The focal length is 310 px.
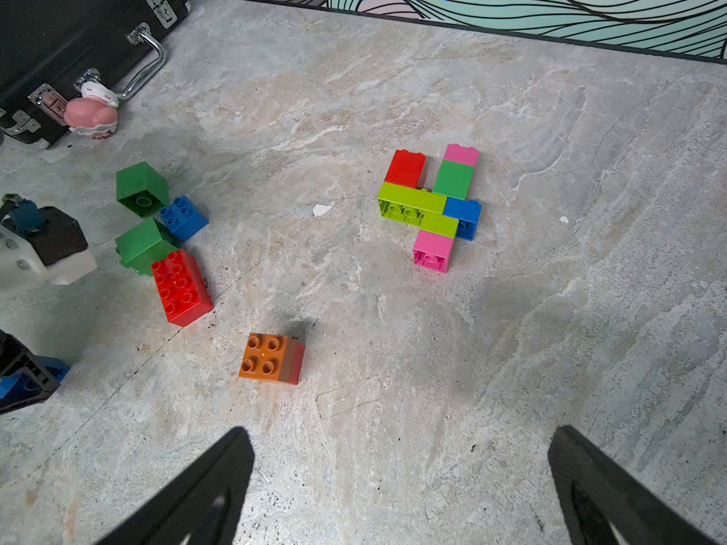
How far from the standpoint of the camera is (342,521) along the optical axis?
226mm

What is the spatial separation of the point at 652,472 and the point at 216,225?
43.4 centimetres

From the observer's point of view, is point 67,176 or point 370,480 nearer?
point 370,480

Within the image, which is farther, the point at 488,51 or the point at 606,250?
the point at 488,51

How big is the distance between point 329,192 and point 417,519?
11.30 inches

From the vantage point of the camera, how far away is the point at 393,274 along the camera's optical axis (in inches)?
11.57

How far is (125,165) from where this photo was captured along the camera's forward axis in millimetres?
407

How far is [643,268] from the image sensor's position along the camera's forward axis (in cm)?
26.0

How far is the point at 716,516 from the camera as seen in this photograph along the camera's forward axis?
0.190 m

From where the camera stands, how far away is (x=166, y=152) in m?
0.402

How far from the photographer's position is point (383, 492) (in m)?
0.229

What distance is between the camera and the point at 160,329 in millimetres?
308

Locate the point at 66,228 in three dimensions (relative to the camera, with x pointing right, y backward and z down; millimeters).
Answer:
(-227, -261, -32)

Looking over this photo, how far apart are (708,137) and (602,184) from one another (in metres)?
0.141

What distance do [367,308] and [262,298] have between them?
0.102m

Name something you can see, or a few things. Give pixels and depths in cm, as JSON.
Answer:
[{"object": "pink-and-white toy", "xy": [91, 111], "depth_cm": 41.0}]

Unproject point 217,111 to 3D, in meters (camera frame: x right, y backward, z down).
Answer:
(-0.185, -0.416, -0.195)

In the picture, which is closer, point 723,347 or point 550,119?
point 723,347
